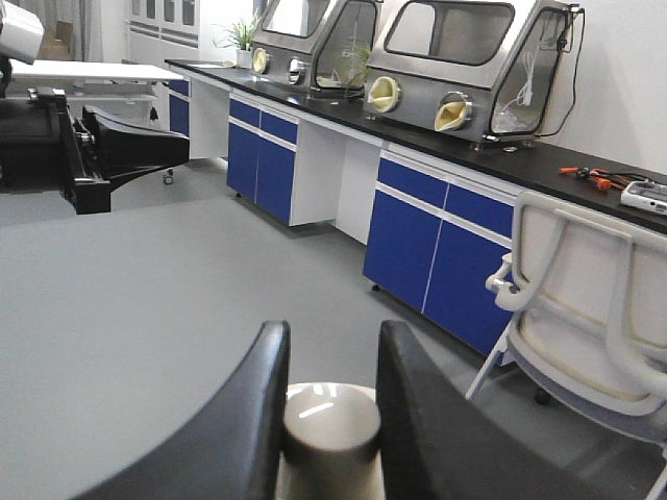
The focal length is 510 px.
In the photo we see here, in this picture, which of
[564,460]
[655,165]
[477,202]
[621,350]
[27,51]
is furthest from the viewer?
[655,165]

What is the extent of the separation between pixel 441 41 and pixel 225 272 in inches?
57.35

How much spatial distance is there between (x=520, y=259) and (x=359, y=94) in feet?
6.560

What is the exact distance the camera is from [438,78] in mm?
2079

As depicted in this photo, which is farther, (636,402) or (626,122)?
(626,122)

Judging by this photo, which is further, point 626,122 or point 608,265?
point 626,122

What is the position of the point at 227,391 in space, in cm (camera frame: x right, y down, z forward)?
(-1.8, 2.8, 9.1)

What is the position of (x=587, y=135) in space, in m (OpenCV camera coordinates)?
(1.076, -0.407, 2.187)

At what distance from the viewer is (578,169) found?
179.6cm

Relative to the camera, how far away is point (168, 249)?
2652mm

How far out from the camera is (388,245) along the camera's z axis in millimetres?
2247

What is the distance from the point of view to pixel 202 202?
11.036 ft

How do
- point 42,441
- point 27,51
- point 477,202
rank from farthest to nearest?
point 477,202, point 42,441, point 27,51

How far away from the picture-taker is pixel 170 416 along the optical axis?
5.143 feet

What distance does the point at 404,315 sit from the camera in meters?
2.288

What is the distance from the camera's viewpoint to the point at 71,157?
1.059 ft

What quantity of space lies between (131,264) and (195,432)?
2557mm

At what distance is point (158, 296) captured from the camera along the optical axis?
2.214 meters

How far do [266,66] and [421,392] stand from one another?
129.46 inches

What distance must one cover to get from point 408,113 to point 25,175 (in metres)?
2.047

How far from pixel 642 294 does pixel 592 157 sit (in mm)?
1235

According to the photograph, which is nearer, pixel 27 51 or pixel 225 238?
pixel 27 51

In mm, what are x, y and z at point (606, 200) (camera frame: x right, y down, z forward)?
(798, -94, 1512)
